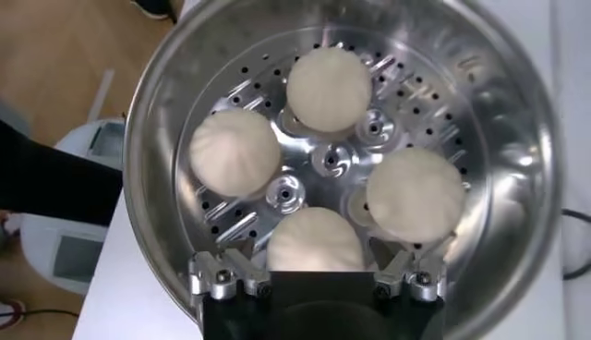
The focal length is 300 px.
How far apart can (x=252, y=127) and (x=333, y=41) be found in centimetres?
14.4

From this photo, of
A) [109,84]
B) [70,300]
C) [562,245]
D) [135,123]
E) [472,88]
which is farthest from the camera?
[109,84]

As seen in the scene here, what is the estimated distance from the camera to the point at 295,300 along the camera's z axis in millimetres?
138

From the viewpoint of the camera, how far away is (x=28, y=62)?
1.379 meters

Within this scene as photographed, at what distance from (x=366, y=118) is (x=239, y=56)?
0.141 metres

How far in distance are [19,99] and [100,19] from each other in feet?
1.654

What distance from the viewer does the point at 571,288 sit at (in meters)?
0.368

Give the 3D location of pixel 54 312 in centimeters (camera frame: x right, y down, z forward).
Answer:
(-88.4, 51.1, 108.6)

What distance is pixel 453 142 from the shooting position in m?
0.269

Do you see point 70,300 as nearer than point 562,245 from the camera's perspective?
No

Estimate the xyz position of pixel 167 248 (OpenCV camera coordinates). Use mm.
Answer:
(-92, 54, 211)

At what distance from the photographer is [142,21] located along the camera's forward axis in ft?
4.628

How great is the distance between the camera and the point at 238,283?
0.487 ft

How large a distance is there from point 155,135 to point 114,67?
1399 mm

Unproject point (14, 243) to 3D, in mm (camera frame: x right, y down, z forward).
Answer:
(-1101, 279, 1161)

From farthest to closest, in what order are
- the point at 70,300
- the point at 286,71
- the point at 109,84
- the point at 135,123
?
the point at 109,84, the point at 70,300, the point at 286,71, the point at 135,123

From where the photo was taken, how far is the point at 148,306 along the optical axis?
1.268ft

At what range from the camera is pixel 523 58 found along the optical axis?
211 millimetres

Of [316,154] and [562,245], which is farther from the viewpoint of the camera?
[562,245]

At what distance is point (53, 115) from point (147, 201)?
148.5cm

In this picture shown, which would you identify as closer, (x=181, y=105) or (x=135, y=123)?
(x=135, y=123)

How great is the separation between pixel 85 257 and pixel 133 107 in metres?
0.903

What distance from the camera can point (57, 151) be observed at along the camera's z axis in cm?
74.1
